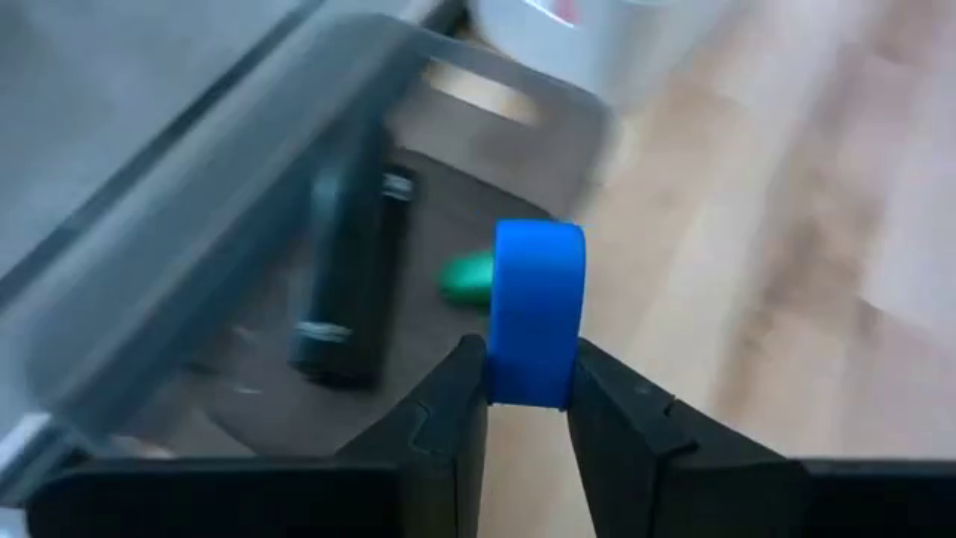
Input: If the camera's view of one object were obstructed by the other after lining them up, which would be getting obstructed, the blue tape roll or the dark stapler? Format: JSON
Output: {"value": "the dark stapler"}
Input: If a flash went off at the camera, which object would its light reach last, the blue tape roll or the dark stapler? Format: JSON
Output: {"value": "the dark stapler"}
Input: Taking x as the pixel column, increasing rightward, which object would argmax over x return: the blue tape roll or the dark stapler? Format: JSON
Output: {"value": "the blue tape roll"}
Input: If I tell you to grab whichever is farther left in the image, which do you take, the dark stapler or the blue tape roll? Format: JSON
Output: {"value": "the dark stapler"}
